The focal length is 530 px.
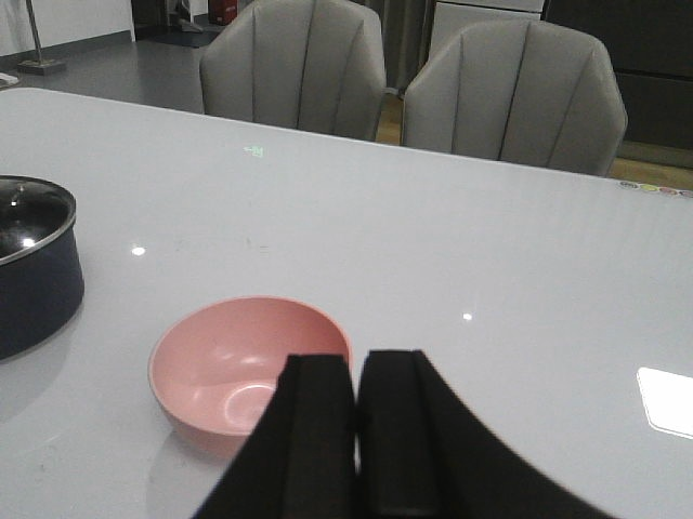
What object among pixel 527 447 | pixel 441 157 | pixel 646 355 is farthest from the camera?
pixel 441 157

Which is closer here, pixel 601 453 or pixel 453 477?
pixel 453 477

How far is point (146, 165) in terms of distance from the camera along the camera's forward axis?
0.77 m

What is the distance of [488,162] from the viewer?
887 mm

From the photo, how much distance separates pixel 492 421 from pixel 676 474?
5.13 inches

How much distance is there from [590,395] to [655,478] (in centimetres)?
7.9

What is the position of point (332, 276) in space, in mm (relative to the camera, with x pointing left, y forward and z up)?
(10, 566, -31)

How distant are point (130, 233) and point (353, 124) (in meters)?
0.84

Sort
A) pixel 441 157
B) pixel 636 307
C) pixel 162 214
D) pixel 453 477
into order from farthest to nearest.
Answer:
pixel 441 157
pixel 162 214
pixel 636 307
pixel 453 477

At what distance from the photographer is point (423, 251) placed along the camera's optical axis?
624mm

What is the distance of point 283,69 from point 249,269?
3.291ft

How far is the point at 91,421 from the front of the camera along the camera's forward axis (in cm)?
38.4

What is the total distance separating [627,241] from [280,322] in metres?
0.49

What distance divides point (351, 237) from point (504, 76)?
33.19 inches

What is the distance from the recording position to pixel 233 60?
138.8 cm

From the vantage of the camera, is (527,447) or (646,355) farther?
(646,355)

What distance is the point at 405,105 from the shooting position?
1255 mm

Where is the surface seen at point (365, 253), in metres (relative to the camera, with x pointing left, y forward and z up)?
(-0.026, 0.610, -0.007)

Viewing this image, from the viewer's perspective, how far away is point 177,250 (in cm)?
58.5

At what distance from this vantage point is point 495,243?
65.3 cm

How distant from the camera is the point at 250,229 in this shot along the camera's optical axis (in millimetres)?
638

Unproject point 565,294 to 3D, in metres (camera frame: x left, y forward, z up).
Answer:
(-0.237, 0.570, -0.050)

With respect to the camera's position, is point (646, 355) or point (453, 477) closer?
point (453, 477)
